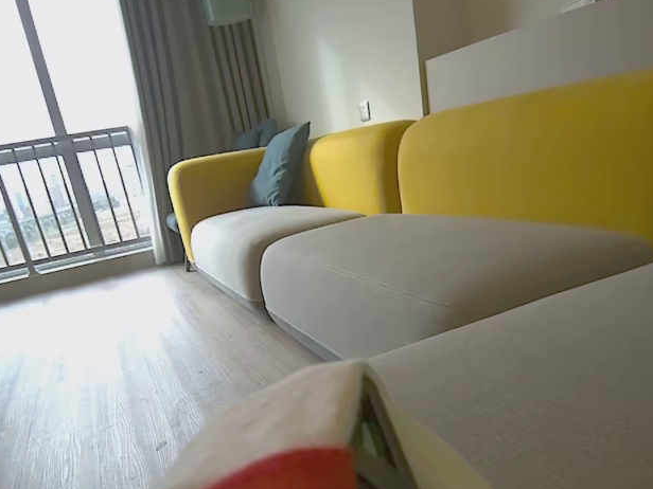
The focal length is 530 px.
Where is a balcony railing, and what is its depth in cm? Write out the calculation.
Position in the image: (21, 207)
Opposite edges: (4, 145), (28, 273)
Size in the image = sqrt((28 - 4)**2 + (273 - 145)**2) = 130 px
True size ~ 86.1 cm
Distance = focal length * true size / size in the image = 530 * 86.1 / 130 = 351.0 cm
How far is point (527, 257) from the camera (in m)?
0.966
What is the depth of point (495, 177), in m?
1.483
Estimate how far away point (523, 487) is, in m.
0.379
